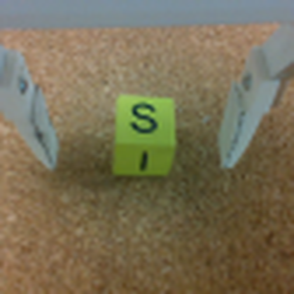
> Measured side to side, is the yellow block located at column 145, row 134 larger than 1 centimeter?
yes
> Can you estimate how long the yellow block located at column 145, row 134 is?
4.5 centimeters, roughly.
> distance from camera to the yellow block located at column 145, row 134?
Depth: 20.1 centimeters.
